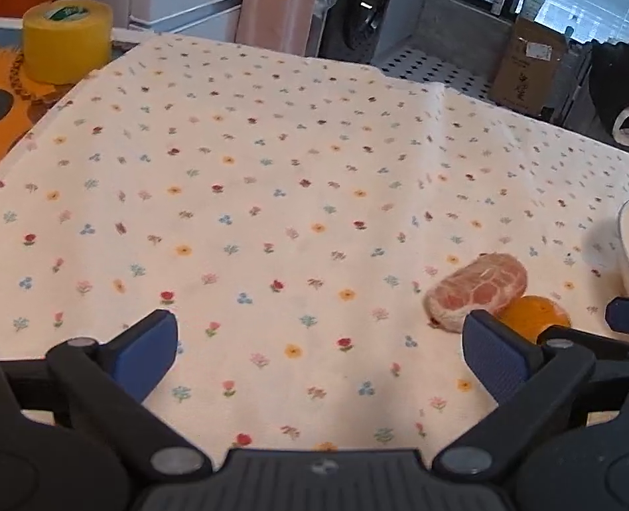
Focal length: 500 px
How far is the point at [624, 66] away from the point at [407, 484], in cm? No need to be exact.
roughly 128 centimeters

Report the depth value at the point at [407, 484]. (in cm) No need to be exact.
Around 6 centimeters.

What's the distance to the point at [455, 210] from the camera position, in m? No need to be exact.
That's 0.33 meters.

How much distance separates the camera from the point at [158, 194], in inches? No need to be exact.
I'd estimate 11 inches.

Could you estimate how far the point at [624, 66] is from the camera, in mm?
Estimated at 977 millimeters.

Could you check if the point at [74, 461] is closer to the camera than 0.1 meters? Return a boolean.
true

